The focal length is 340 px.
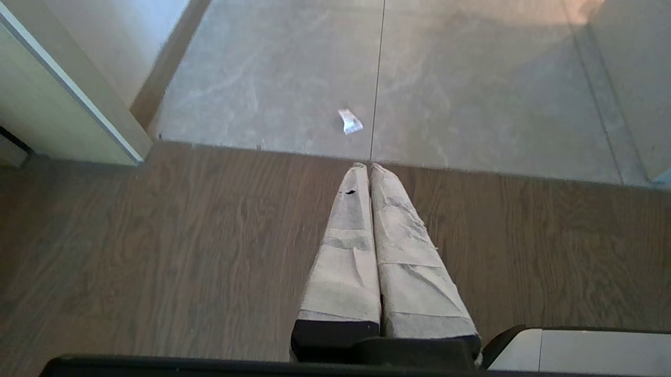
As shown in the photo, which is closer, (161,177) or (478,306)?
(478,306)

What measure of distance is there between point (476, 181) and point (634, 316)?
413 mm

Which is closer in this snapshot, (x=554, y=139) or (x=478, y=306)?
(x=478, y=306)

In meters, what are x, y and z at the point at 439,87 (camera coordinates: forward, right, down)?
(1.002, 0.310, -0.319)

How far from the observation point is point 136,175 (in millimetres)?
857

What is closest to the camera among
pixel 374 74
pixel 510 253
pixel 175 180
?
pixel 510 253

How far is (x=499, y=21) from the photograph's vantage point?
115.0 cm

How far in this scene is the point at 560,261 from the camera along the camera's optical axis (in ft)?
2.446

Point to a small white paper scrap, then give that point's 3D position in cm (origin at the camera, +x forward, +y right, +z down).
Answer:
(350, 121), at (94.0, 4.5, -20.3)

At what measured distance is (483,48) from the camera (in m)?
1.084

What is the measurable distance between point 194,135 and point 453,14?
95.4cm

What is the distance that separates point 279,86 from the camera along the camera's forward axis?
1.012 meters

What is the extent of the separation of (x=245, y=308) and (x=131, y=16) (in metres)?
0.766

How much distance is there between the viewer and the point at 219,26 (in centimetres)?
115.6

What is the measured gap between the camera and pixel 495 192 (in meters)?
0.830

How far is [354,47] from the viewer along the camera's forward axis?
109.4 centimetres

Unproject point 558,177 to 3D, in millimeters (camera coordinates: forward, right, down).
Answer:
(846, 562, -43)

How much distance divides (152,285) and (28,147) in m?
0.537
